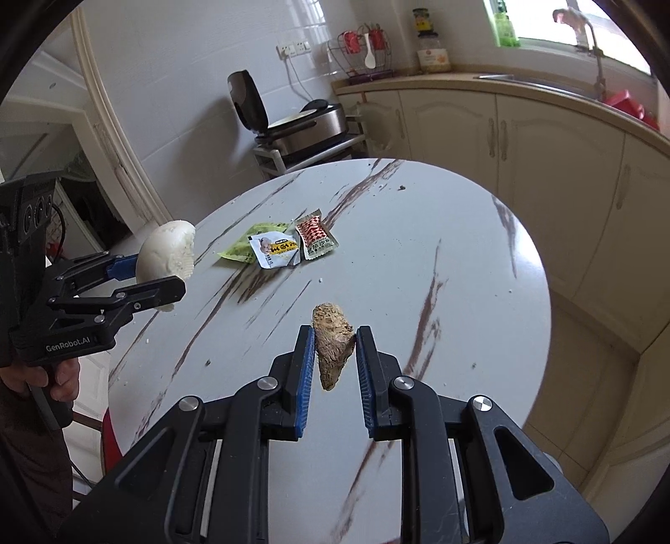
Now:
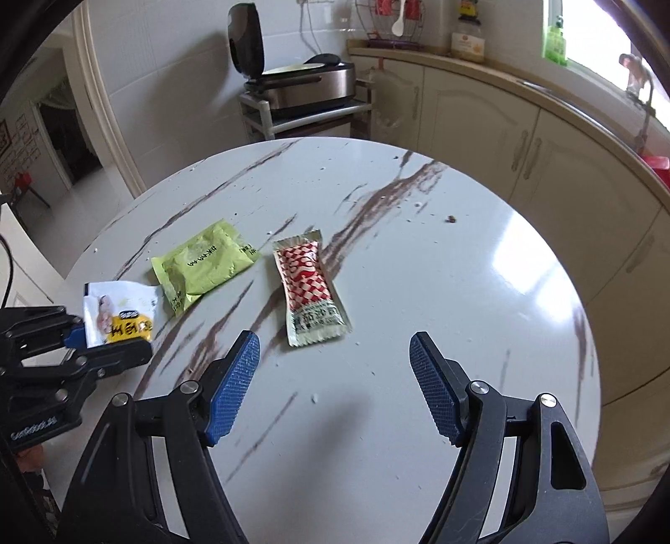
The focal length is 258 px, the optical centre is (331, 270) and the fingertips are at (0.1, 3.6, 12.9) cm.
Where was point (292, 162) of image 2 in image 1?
[301, 183]
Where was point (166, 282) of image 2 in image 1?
[234, 256]
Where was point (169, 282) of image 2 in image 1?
[236, 255]
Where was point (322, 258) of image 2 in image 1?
[322, 222]
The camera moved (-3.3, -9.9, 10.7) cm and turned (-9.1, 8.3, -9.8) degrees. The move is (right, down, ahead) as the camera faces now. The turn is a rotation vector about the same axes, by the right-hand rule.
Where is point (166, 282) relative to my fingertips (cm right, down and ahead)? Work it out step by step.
In image 1: (234, 256)
Lens distortion: too large to triangulate
Depth by eye ≈ 16.7 cm
Right of the camera ≈ -12.5 cm
Down from the camera ≈ 0.9 cm
Offset = (right, down, depth) - fingertips = (-12.5, 0.9, 16.7) - (0.1, 3.6, 12.9) = (-12.6, -2.7, 3.8) cm
Between the fingers? no
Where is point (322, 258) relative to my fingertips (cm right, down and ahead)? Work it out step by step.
In image 1: (322, 222)
Lens distortion: small
With the camera's turn undone = (322, 222) rotated by (9.1, -8.3, 9.8) degrees = (295, 173)
Shift in y = 173 - 258 = -85 px
Pixels from centre = 173 - 270 = -97 px
Depth = (focal length × move down - pixels from centre × move ahead) / shift = (258 × (-9.9) - (-97) × 10.7) / (-85) = (-2554.2 - (-1037.9)) / (-85) = -1516.3 / (-85) = 17.8 cm
Right of the camera = (x - centre x) × depth / focal length = (322 - 331) × 17.8 / 258 = -0.6 cm
Down from the camera = (y - centre y) × depth / focal length = (258 - 270) × 17.8 / 258 = -0.8 cm
Offset = (right, down, depth) - fingertips = (-0.6, -0.8, 17.8) - (0.1, 3.6, 12.9) = (-0.7, -4.4, 4.9) cm
Between the fingers? no
